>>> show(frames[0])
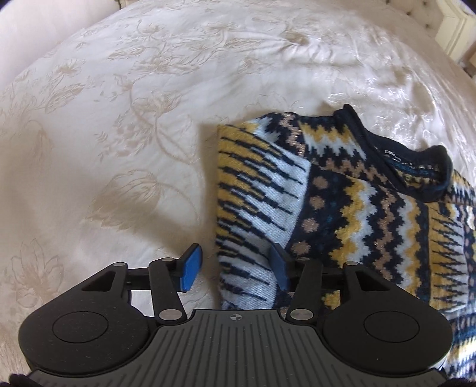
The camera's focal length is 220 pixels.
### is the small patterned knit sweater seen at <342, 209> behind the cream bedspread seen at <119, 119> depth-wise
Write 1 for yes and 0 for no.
0

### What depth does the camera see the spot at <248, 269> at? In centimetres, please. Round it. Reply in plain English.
In this image, the depth of the spot at <248, 269> is roughly 13 centimeters.

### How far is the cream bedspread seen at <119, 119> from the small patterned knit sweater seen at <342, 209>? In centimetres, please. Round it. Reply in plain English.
The distance from the cream bedspread seen at <119, 119> to the small patterned knit sweater seen at <342, 209> is 21 centimeters.

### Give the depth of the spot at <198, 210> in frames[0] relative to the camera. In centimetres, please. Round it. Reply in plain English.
The photo places the spot at <198, 210> in frames[0] at a depth of 16 centimeters.

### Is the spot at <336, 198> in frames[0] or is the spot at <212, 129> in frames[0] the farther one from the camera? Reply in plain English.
Between the spot at <336, 198> in frames[0] and the spot at <212, 129> in frames[0], the one lying at greater depth is the spot at <212, 129> in frames[0].

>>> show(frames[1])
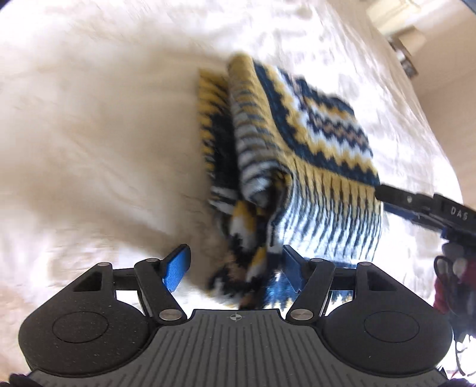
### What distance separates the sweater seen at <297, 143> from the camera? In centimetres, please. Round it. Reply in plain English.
Looking through the camera, the sweater seen at <297, 143> is about 17 centimeters away.

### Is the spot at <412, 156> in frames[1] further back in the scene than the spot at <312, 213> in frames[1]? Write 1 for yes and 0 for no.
1

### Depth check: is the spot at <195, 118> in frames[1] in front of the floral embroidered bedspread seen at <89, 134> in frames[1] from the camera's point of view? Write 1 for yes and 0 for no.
0

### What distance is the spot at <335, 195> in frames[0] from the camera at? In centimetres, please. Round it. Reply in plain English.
In camera coordinates, the spot at <335, 195> in frames[0] has a depth of 16 centimeters.

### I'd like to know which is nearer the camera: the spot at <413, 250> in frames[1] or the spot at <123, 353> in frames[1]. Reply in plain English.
Of the two, the spot at <413, 250> in frames[1] and the spot at <123, 353> in frames[1], the one nearest the camera is the spot at <123, 353> in frames[1].

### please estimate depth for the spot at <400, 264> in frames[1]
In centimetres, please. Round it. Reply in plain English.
The spot at <400, 264> in frames[1] sits 29 centimeters from the camera.

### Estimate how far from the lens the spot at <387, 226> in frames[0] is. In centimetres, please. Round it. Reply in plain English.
The depth of the spot at <387, 226> in frames[0] is 15 centimeters.

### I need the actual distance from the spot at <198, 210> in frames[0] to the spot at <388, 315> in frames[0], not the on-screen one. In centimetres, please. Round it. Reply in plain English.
The distance from the spot at <198, 210> in frames[0] to the spot at <388, 315> in frames[0] is 13 centimeters.

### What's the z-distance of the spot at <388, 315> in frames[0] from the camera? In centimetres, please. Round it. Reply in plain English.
The depth of the spot at <388, 315> in frames[0] is 5 centimeters.

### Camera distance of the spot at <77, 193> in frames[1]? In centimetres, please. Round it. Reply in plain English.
The distance from the camera to the spot at <77, 193> in frames[1] is 11 centimeters.

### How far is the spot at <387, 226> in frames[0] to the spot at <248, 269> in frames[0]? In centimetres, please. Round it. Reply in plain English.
In the real scene, the spot at <387, 226> in frames[0] and the spot at <248, 269> in frames[0] are separated by 12 centimeters, point to point.

